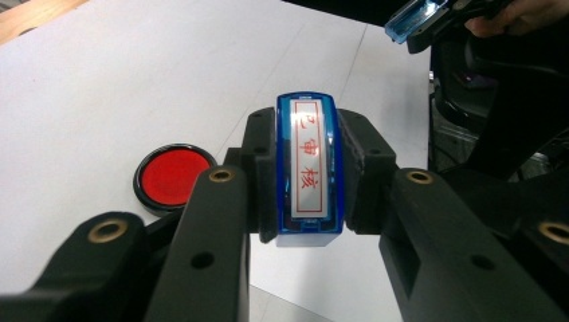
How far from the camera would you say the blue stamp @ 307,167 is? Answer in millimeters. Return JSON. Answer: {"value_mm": 95}
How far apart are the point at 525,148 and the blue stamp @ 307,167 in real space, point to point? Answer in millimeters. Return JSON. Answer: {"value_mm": 412}
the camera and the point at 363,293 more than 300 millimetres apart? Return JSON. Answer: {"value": false}
